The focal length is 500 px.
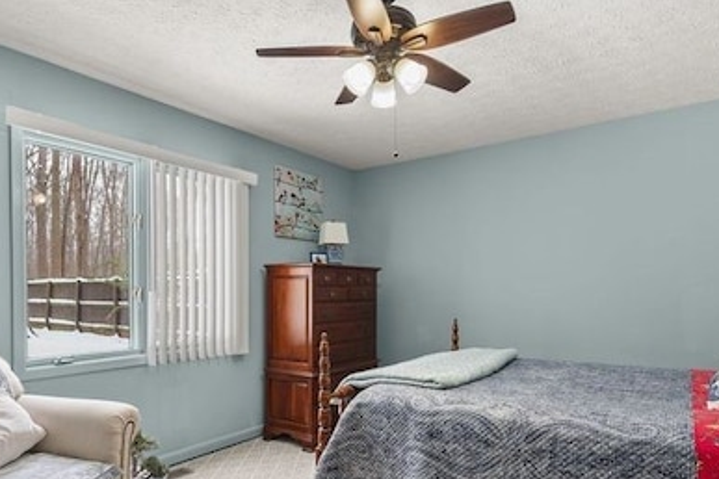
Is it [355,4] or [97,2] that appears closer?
[355,4]

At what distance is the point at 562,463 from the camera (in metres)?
1.79

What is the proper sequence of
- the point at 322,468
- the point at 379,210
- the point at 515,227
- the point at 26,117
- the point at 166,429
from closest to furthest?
1. the point at 322,468
2. the point at 26,117
3. the point at 166,429
4. the point at 515,227
5. the point at 379,210

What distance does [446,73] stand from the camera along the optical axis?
7.70 feet

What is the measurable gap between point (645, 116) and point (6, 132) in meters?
4.13

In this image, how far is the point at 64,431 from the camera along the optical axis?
217 cm

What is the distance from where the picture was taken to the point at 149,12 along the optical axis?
2.42 metres

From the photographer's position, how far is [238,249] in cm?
402

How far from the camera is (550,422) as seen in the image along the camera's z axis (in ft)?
6.18

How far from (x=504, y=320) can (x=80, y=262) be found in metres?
3.29

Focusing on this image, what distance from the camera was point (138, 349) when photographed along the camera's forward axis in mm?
3356

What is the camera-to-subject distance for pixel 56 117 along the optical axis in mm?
2958

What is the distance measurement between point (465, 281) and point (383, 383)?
7.65ft

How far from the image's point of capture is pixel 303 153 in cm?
477

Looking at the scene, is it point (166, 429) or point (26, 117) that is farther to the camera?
point (166, 429)

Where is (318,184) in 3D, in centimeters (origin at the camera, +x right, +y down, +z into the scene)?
(-39, -51, 493)

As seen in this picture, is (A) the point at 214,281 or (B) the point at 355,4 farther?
(A) the point at 214,281

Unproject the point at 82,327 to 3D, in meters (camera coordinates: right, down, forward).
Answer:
(-1.79, 0.58, 3.21)

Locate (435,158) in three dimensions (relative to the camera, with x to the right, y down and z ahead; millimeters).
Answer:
(720, -741, 4869)

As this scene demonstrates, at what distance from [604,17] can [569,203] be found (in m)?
1.85

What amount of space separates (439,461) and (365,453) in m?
0.39

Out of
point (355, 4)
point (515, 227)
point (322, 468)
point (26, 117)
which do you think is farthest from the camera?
point (515, 227)

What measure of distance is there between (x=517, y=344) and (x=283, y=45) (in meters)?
3.01
